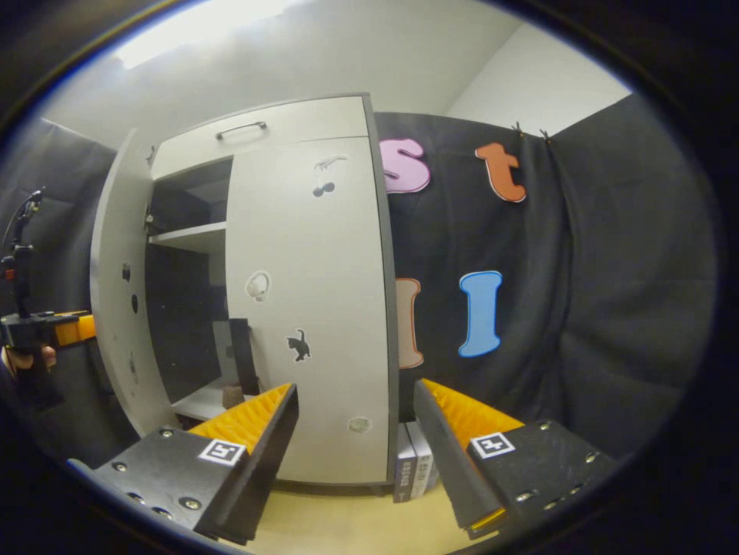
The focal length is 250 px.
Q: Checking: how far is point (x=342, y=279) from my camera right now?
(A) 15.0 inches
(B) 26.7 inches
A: (A) 15.0 inches
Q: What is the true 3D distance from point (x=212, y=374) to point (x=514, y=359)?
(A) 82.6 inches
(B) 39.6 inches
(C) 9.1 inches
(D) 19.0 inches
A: (B) 39.6 inches
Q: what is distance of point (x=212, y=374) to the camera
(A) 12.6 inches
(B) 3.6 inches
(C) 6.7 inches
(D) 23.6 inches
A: (D) 23.6 inches
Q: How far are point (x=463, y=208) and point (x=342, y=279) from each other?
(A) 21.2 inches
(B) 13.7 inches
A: (A) 21.2 inches
